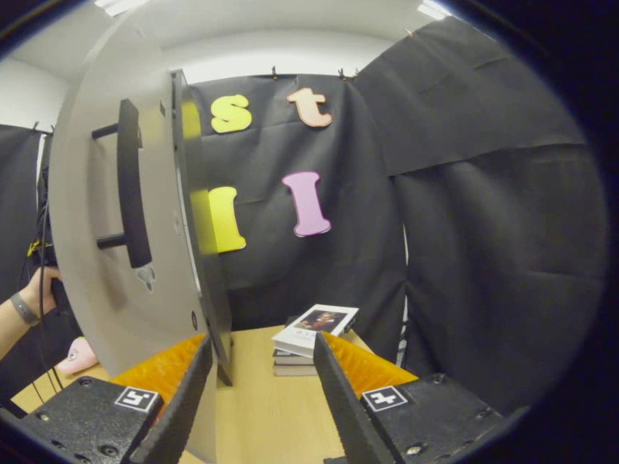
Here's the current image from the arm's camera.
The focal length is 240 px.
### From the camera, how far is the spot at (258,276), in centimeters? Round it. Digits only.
81

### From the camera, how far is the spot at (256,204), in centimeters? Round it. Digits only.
83

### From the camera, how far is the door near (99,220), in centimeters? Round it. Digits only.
11

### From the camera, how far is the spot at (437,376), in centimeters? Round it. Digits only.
7

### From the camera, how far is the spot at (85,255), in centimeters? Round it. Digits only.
9

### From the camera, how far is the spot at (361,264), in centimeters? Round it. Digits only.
88

